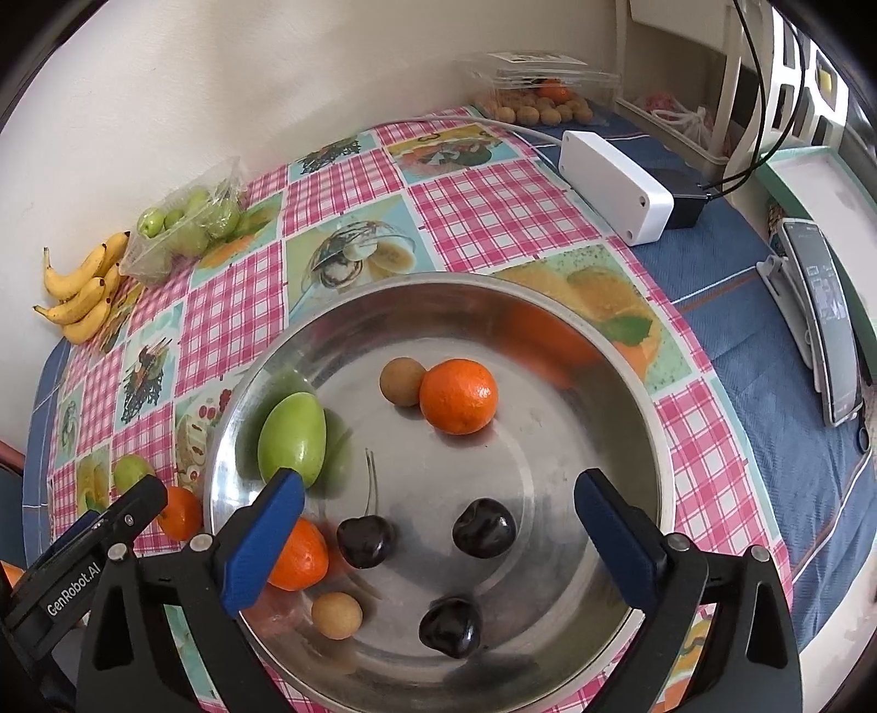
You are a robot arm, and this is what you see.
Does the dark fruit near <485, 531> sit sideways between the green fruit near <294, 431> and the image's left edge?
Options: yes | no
no
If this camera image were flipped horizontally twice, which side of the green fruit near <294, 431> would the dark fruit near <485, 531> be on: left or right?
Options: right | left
right
